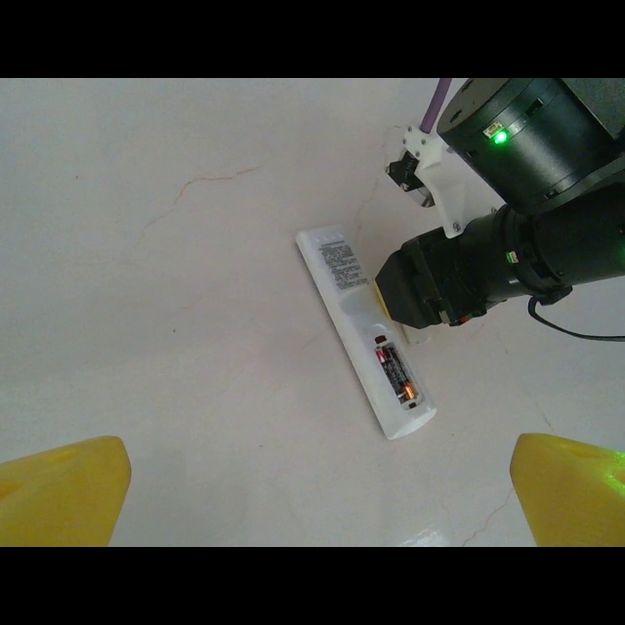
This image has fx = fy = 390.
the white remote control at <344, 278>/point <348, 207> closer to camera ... the white remote control at <344, 278>
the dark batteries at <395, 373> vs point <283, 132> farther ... point <283, 132>
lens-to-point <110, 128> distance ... 0.310 meters
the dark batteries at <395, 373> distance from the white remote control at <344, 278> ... 0.085 meters
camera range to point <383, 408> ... 0.291 meters
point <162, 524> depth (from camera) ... 0.227 meters
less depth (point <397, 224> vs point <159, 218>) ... point <159, 218>
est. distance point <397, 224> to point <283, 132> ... 0.144 meters
